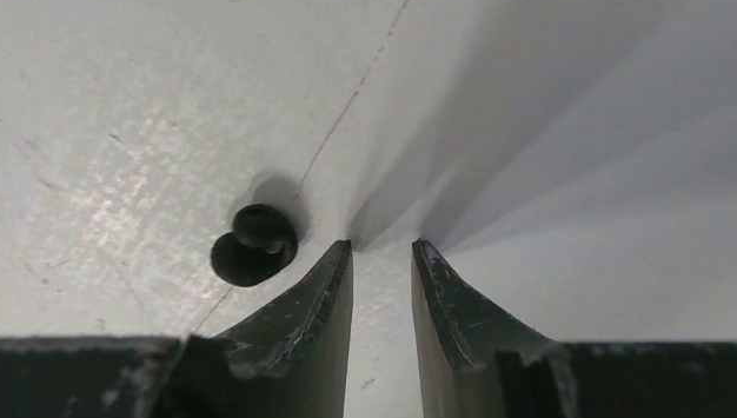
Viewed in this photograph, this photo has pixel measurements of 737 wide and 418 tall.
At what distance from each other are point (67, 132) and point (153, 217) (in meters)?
0.033

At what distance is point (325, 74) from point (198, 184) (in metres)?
0.053

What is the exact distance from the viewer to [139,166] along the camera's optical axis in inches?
5.66

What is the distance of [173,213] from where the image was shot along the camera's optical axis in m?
0.154

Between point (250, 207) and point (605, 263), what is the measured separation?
4.04 inches

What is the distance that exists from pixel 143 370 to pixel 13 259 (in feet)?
0.597

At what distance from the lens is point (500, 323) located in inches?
3.34

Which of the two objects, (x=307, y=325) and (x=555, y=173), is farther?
(x=555, y=173)

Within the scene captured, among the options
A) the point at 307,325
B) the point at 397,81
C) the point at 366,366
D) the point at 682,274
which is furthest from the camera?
the point at 366,366

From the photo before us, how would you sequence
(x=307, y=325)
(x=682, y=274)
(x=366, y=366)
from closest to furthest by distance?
(x=307, y=325) → (x=682, y=274) → (x=366, y=366)

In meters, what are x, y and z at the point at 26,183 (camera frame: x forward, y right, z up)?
(0.154, -0.103, 0.008)

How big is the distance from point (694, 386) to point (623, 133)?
9.8 centimetres

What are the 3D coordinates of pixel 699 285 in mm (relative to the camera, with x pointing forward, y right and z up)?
(145, 97, -22)

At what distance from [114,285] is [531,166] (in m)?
0.147

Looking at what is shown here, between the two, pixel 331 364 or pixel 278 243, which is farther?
pixel 278 243

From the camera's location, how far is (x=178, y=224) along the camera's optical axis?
6.18 inches

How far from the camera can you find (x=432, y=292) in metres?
0.101

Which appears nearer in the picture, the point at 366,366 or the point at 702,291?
the point at 702,291

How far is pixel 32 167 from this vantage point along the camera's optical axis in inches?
5.89

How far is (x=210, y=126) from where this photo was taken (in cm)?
13.2

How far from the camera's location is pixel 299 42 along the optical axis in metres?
0.114

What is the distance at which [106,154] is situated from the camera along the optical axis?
0.142 meters

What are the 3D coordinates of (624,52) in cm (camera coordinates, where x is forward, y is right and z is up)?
(10.5, 5.5, 3.3)
